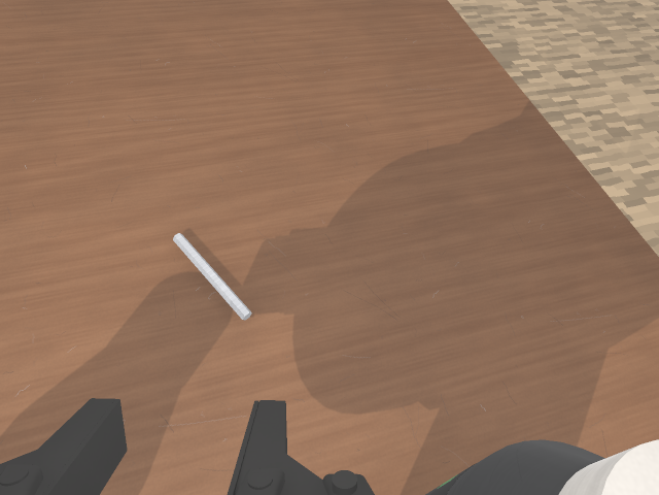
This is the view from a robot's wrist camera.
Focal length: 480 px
Input: What lateral correction lines the TCP up with point <413, 414>? Report lengths in cm.
Output: That's 6.4 centimeters to the right.
Input: What's the distance from the claw tips to the driver bit seen at <212, 276>? Report lengths in cm.
Output: Around 9.0 centimeters to the driver bit seen at <212, 276>.
Input: Looking at this frame, should the TCP go left to align with point <457, 353>? Write 1 for yes and 0 for no.
Output: 0
Input: I want to know how far point <281, 193> is from the camera. Report lengths in cm.
Output: Approximately 23.5 centimeters.
Input: How far must the end effector move forward until its tips are level with point <413, 414>? Report lengths in cm.
Output: Around 5.6 centimeters forward.
Input: Find the distance between point <457, 353> and the camera. Report lengths in cm.
Output: Looks like 19.5 centimeters.
Input: How far is point <281, 193> displaced sideways from the gripper fingers? Report lengths in cm.
Output: 0.8 centimeters to the right.
